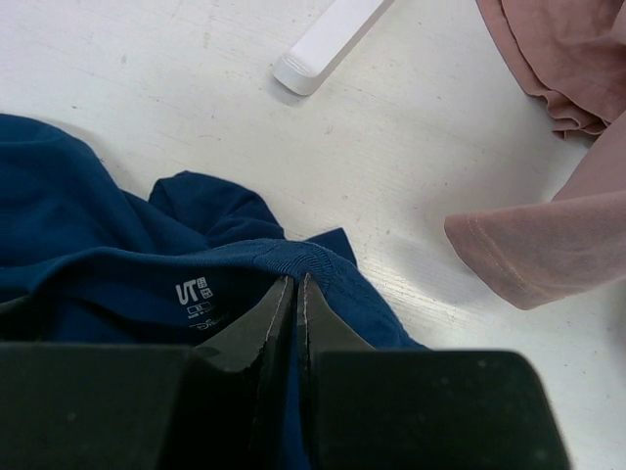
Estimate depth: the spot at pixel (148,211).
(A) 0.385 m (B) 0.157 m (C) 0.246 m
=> (C) 0.246 m
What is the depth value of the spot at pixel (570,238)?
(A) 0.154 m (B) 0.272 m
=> (A) 0.154 m
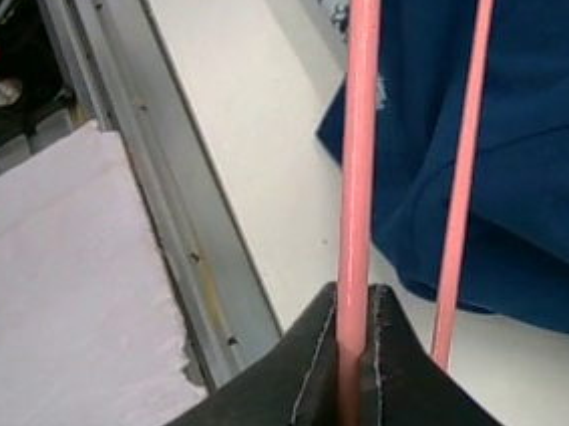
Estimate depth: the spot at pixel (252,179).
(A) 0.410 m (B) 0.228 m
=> (A) 0.410 m
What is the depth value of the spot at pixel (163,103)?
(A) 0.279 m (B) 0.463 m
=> (B) 0.463 m
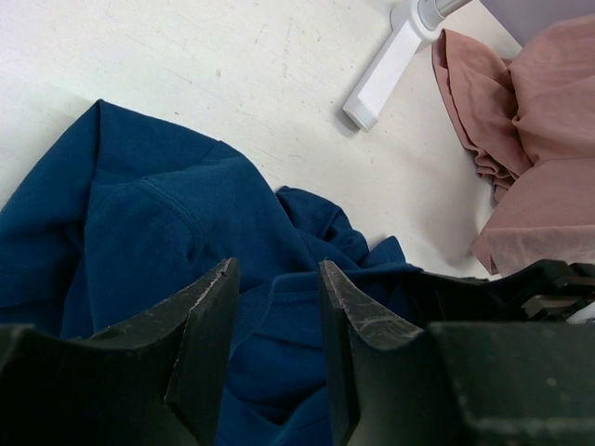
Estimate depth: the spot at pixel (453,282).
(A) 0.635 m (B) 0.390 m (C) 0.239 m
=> (C) 0.239 m
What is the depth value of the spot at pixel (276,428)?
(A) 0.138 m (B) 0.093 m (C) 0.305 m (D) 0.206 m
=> (D) 0.206 m
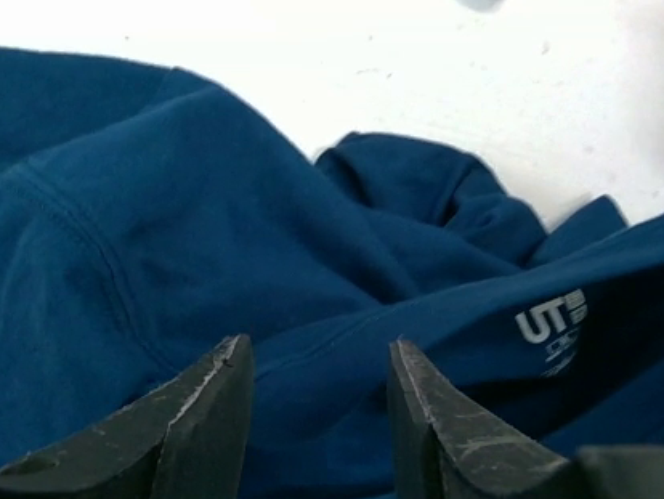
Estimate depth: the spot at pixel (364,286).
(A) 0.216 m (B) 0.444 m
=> (A) 0.216 m
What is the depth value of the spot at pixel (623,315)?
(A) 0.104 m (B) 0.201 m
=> (B) 0.201 m
